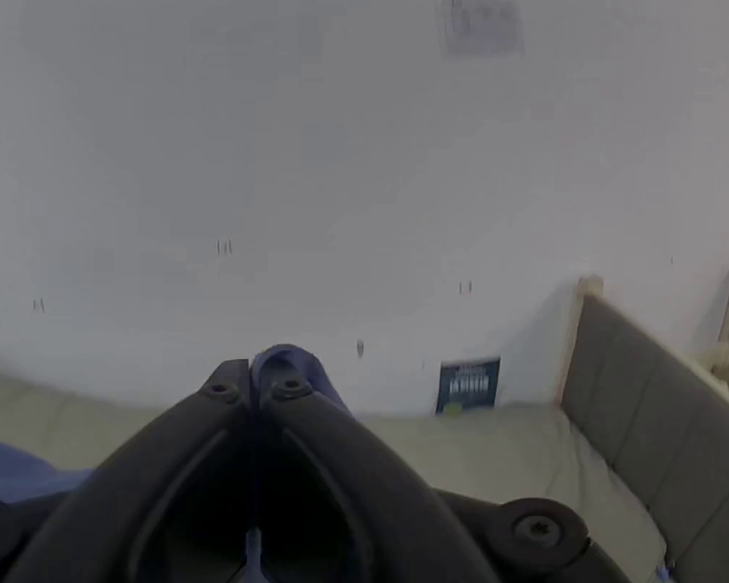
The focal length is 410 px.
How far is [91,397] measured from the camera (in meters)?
1.012

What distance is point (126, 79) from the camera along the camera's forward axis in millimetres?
758

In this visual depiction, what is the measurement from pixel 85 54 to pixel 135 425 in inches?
40.12

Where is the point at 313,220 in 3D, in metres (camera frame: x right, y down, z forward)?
(-0.121, -0.170, 0.963)

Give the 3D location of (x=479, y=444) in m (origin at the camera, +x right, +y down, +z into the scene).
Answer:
(0.300, 0.389, 0.991)

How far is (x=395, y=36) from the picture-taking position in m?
0.816

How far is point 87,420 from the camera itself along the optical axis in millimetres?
967

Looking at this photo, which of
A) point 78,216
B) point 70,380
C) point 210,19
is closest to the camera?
point 210,19

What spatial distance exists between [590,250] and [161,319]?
3.750 feet

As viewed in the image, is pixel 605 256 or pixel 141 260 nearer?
pixel 141 260

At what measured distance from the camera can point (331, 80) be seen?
2.768ft

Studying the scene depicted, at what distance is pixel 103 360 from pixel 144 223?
0.426 meters

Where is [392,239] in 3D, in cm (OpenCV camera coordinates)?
(6.9, -12.3, 98.9)

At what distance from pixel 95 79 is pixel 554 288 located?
1.301 metres

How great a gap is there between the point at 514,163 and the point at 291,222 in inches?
22.19

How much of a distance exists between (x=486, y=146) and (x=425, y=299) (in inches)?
15.82

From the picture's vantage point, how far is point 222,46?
780 mm

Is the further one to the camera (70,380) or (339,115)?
(70,380)

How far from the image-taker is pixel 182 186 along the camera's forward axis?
88.0cm

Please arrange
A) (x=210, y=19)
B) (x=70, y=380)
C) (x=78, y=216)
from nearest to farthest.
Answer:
1. (x=210, y=19)
2. (x=78, y=216)
3. (x=70, y=380)

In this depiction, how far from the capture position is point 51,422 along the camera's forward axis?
3.009ft

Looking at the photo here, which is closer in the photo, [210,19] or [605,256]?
[210,19]

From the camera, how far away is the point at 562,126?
90.4cm
